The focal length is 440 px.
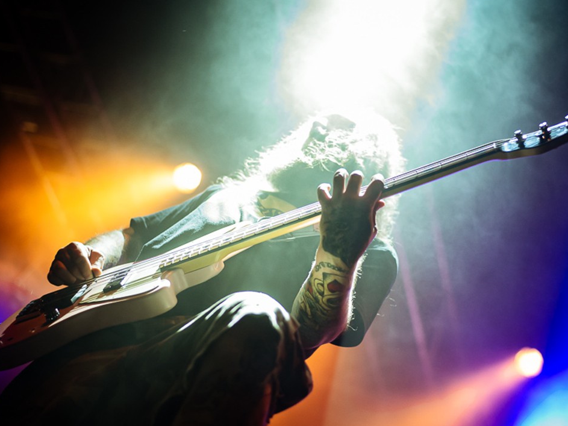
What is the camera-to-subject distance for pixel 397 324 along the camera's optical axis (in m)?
4.51

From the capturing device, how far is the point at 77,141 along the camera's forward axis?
466cm

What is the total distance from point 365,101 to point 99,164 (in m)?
2.78

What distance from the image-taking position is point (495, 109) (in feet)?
11.9

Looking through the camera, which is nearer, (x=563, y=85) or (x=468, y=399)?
(x=563, y=85)

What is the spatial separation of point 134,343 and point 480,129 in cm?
331

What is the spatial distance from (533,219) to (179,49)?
3620 mm

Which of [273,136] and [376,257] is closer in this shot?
[376,257]

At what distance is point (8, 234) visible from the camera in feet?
14.1

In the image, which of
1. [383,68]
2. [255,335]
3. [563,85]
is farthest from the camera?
[383,68]

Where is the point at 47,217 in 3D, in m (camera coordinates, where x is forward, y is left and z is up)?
(4.64, 2.38, -0.05)

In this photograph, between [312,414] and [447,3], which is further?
[312,414]

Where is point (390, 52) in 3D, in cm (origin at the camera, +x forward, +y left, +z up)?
(397, -97, 147)

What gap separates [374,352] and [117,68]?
12.6ft

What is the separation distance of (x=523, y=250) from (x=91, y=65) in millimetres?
4414

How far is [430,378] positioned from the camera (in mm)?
4443

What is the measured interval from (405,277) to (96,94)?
3.54 metres

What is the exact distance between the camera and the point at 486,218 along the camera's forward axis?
3.92 m

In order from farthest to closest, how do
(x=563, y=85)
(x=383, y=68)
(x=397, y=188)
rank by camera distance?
(x=383, y=68) > (x=563, y=85) > (x=397, y=188)

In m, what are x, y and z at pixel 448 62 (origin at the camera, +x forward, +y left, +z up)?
(3.72, -1.43, 1.30)

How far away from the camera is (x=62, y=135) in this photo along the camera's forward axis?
15.3 ft

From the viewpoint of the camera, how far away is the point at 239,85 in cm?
436

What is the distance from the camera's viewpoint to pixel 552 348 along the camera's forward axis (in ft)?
13.0
